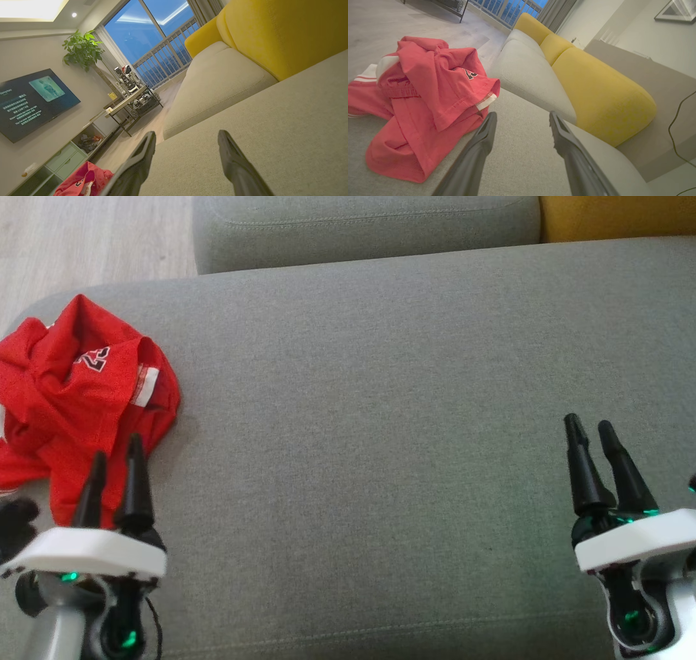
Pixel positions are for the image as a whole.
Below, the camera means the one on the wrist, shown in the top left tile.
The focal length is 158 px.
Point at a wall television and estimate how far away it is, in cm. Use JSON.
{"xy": [26, 103], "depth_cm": 197.2}
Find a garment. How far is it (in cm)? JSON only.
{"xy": [76, 191], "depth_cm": 39.7}
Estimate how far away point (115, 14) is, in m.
3.396
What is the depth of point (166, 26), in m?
3.408
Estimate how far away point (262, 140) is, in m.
0.277
